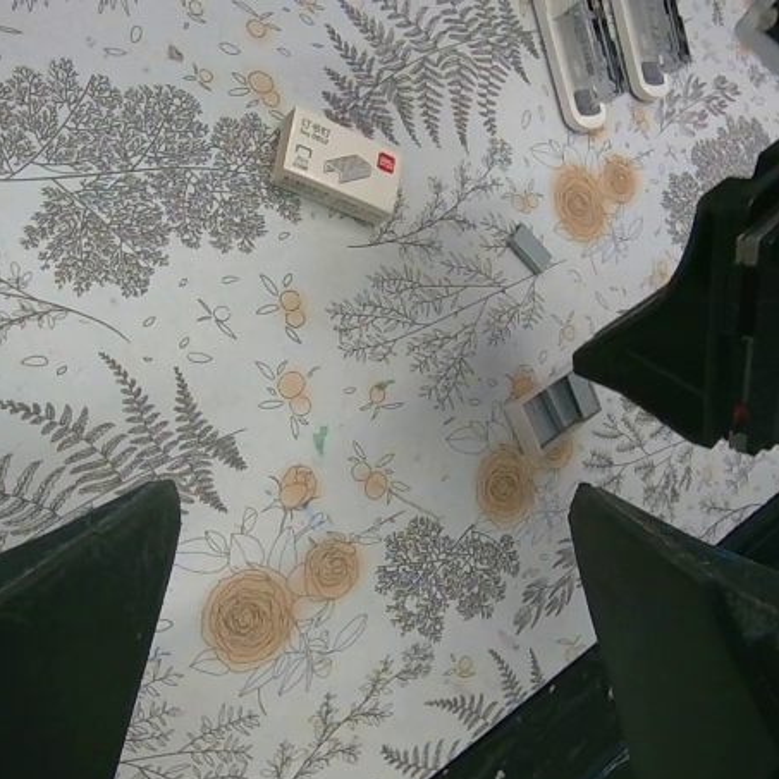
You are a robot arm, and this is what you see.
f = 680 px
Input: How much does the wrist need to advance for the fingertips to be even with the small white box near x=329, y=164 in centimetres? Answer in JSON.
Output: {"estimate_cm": 18.7}
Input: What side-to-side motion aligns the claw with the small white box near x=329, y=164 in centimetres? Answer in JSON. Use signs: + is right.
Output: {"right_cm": -2.3}
